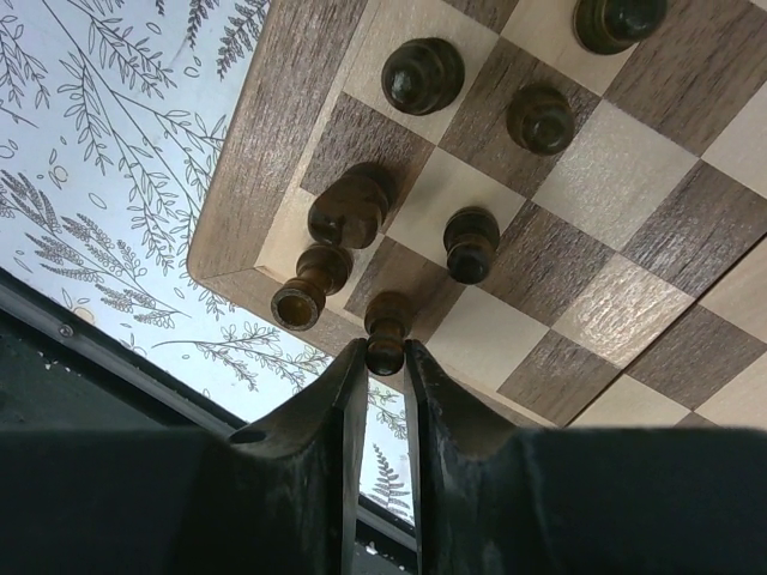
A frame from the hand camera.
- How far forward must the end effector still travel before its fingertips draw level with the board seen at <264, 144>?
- Around 4.1 cm forward.
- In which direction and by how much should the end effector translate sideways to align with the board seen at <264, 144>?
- About 3.5 cm left, I think.
